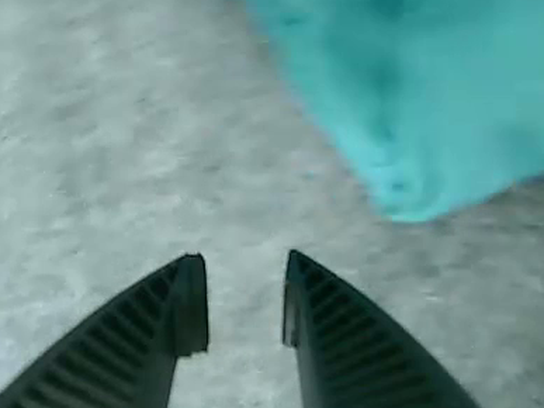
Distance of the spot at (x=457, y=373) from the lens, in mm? Around 213 mm.
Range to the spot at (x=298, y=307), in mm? Around 117 mm.
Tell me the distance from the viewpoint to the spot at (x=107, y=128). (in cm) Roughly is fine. Around 18 cm.
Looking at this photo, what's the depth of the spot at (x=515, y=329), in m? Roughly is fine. Around 0.21 m.
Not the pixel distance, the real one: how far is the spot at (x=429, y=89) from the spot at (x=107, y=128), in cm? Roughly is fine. Around 9 cm.
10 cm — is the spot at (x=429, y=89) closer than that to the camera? No.
